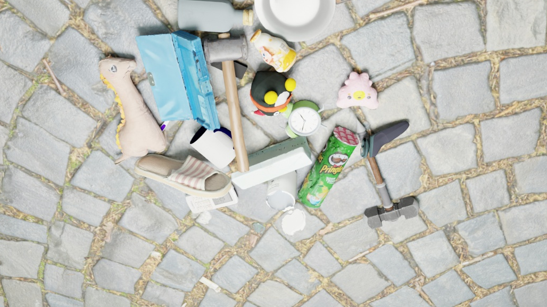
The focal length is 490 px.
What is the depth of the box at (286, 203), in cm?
123.8
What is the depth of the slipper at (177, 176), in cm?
119.9
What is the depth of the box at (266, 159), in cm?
122.4
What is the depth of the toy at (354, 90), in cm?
115.4
